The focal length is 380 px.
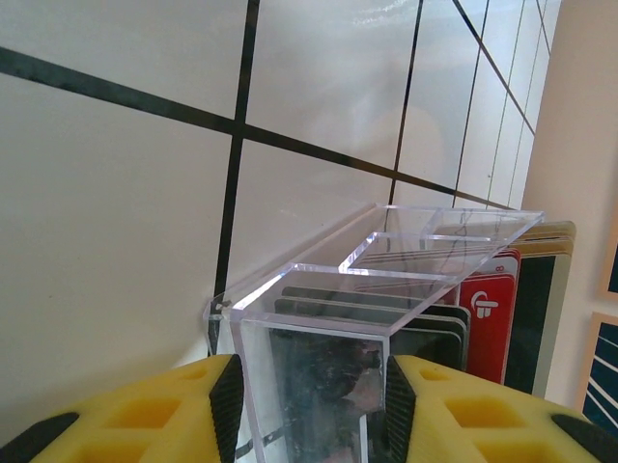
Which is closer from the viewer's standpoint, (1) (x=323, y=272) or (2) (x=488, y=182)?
(1) (x=323, y=272)

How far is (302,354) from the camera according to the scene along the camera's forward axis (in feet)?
0.327

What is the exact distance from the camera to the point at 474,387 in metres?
0.073

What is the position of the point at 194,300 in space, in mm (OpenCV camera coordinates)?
(-30, 18, 100)

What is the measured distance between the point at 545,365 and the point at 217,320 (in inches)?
4.97

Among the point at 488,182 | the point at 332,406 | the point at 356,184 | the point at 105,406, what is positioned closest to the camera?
the point at 105,406

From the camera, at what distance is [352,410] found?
9.7cm

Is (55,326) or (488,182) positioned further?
(488,182)

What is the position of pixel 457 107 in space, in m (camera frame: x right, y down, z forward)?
(0.093, -0.078, 0.236)

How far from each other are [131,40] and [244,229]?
54 millimetres

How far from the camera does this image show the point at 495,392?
0.071 meters

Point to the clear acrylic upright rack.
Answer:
(386, 265)

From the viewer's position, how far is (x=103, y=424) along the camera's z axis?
6.2 centimetres

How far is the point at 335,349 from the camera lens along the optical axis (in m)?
0.096

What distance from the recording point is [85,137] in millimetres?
73

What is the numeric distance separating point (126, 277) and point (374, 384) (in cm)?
6.4

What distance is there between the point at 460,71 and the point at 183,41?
19.6 centimetres

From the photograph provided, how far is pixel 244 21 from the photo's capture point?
0.320ft
